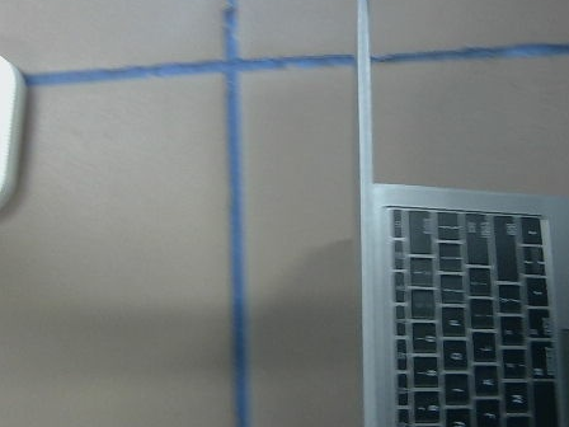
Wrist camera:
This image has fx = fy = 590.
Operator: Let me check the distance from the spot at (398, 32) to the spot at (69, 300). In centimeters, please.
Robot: Approximately 30.1 centimeters
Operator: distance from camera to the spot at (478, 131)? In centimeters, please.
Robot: Approximately 40.6 centimeters
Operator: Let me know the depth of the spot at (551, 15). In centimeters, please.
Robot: Approximately 41.6 centimeters
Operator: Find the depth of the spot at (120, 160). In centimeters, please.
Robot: Approximately 43.4 centimeters
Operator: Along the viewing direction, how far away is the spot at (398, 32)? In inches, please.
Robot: Approximately 16.8 inches
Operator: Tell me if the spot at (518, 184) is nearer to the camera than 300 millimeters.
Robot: No
